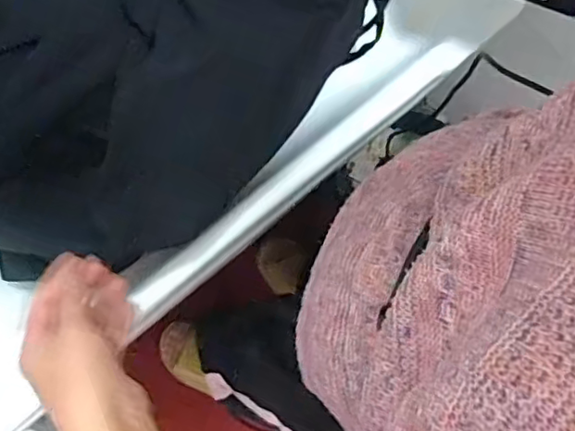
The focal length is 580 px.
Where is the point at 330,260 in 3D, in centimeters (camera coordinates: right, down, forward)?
(2.7, 2.9, 41.2)

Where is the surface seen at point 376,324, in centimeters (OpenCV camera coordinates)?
(5.1, 6.3, 36.6)

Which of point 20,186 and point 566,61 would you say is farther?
point 566,61

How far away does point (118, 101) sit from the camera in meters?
0.523

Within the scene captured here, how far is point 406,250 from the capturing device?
372 millimetres

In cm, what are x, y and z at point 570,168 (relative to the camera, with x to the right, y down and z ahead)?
(11.0, -2.0, 24.2)

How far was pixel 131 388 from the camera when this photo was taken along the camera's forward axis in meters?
0.372

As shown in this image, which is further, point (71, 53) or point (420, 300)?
point (71, 53)

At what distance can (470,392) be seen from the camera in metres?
0.220

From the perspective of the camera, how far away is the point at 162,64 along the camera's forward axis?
52.1cm

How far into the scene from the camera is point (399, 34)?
0.598 meters

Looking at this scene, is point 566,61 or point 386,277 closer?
point 386,277

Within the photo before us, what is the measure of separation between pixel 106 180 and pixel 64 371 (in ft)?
0.652

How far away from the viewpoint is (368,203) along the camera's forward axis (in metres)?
0.410

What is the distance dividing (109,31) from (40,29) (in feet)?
0.227

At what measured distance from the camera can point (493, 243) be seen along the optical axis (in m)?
0.267

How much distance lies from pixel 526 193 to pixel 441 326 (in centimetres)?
7.4

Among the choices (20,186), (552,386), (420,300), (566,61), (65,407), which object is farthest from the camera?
(566,61)

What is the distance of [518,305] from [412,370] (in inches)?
3.20

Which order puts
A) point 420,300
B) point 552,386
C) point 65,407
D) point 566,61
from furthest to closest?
point 566,61, point 65,407, point 420,300, point 552,386

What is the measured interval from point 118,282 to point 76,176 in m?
0.118

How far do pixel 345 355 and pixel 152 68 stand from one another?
311mm

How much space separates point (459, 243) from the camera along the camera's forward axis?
10.81 inches
